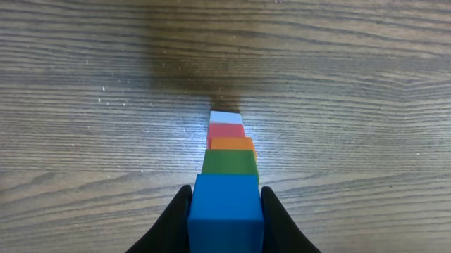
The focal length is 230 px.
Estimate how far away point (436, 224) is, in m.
0.249
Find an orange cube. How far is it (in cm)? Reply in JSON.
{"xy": [237, 143], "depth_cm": 13.4}
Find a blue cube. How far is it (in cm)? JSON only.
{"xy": [226, 223], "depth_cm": 7.7}
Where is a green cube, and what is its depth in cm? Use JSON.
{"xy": [223, 160], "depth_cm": 11.9}
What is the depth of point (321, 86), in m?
0.193
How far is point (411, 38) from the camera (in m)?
0.182
